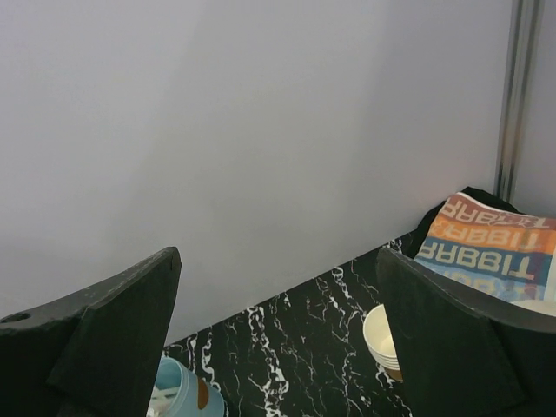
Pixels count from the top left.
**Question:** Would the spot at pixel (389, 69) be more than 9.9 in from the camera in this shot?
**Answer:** yes

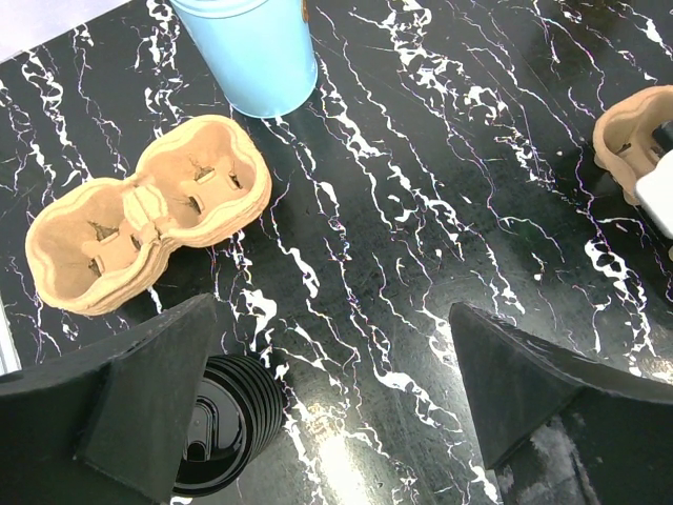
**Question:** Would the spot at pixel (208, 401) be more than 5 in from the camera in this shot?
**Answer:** yes

